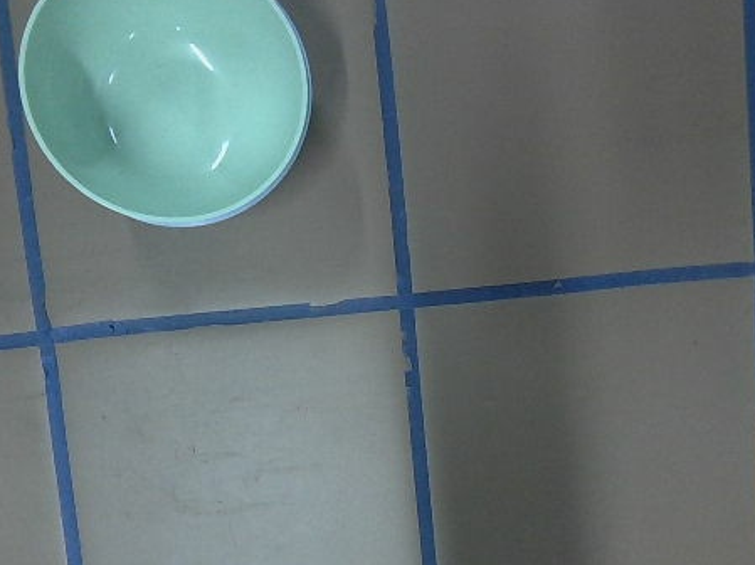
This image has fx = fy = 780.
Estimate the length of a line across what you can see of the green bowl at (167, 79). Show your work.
Real span ≈ 15.6 cm
Opposite edges: (21, 88), (310, 88)
Span in the image = 310 − 21 = 289 px
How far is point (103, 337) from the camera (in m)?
0.521
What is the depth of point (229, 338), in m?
0.523
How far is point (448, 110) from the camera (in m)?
0.511
